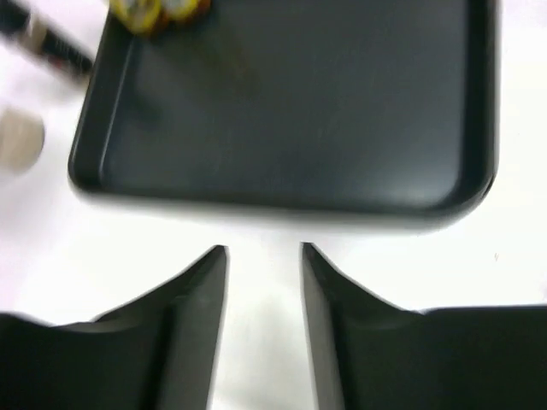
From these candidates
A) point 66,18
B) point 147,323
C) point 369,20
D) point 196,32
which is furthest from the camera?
point 66,18

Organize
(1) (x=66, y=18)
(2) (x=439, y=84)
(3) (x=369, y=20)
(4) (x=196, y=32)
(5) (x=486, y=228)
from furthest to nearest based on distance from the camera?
(1) (x=66, y=18) → (4) (x=196, y=32) → (3) (x=369, y=20) → (2) (x=439, y=84) → (5) (x=486, y=228)

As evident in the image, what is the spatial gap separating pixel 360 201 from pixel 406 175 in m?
0.035

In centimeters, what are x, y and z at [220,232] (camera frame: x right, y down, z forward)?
(-4.3, 2.0, 26.9)

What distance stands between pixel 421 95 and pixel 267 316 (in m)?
0.193

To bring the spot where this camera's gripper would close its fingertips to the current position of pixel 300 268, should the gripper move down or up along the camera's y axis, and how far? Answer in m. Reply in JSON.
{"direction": "down", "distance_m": 0.024}

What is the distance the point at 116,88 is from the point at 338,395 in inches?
14.12

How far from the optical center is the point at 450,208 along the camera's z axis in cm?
19.9

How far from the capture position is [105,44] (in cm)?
33.1

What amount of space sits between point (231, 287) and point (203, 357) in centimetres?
15.5

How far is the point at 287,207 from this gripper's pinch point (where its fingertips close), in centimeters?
8.6

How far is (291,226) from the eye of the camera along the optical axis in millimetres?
250

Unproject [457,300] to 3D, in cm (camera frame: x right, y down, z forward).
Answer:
(11.2, 5.7, 20.5)

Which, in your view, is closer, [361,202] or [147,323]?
[147,323]

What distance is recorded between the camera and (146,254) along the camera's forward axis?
0.288 m

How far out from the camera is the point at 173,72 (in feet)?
1.060

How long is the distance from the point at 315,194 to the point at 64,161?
0.271 metres

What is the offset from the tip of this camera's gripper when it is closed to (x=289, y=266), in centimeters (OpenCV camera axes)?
(1.5, 2.3, 9.5)

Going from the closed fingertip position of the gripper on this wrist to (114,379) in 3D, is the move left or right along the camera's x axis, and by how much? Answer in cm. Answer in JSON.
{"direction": "left", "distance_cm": 2.1}

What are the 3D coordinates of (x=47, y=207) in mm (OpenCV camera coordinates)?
(-233, 0, 340)

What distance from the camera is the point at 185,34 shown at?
329mm

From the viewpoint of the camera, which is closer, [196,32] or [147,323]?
[147,323]

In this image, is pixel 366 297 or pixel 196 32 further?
pixel 196 32

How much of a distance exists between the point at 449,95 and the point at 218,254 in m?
0.200

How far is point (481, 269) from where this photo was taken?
0.670ft

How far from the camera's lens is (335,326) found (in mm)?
67

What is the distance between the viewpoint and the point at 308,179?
0.252 meters
